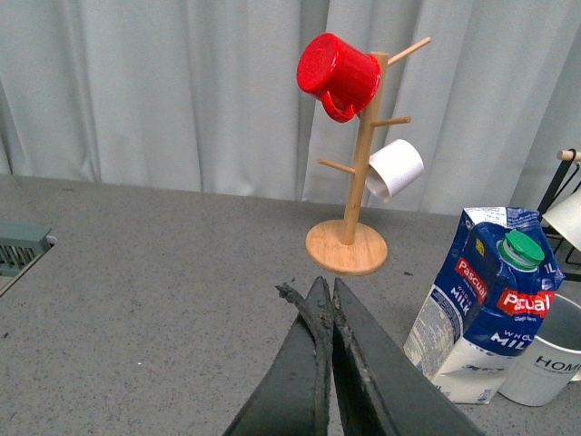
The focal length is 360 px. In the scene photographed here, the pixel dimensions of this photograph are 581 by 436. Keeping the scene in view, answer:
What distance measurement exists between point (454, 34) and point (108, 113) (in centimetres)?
57.8

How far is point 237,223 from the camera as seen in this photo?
62.4 centimetres

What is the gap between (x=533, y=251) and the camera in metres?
0.272

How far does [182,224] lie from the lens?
0.614 meters

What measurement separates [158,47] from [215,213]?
0.283m

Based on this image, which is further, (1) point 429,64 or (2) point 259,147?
(2) point 259,147

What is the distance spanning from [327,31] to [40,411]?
1.911 feet

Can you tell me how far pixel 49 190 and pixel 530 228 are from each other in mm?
762

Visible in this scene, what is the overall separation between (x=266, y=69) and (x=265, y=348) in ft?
1.380

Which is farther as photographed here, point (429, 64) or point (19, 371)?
point (429, 64)

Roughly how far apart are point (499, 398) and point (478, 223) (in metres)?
0.222

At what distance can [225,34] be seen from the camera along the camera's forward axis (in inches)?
21.99

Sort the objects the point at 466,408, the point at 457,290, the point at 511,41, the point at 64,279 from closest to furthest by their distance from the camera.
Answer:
the point at 457,290
the point at 466,408
the point at 64,279
the point at 511,41

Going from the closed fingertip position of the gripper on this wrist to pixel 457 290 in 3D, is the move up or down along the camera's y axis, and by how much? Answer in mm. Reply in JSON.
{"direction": "down", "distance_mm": 44}

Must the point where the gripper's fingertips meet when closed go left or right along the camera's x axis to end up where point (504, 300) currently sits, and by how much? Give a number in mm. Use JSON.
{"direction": "right", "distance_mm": 153}

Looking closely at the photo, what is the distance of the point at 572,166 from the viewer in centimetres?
54.2

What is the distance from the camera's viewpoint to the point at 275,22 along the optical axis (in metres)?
0.540

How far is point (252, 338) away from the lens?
42.8 centimetres

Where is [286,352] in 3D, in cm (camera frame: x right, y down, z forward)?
(-0.1, 2.5, 6.9)

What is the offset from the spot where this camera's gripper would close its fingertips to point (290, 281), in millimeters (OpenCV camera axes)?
(-10, 63, 413)

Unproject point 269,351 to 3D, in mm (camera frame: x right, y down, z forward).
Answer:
(-24, 146, 414)

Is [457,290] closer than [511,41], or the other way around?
[457,290]

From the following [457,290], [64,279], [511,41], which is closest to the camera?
[457,290]

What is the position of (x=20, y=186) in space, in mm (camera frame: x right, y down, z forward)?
(-514, -71, 684)

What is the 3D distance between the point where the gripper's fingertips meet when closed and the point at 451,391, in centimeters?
32.9

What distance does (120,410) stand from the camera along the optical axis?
0.348 metres

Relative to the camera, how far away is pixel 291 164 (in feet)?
2.172
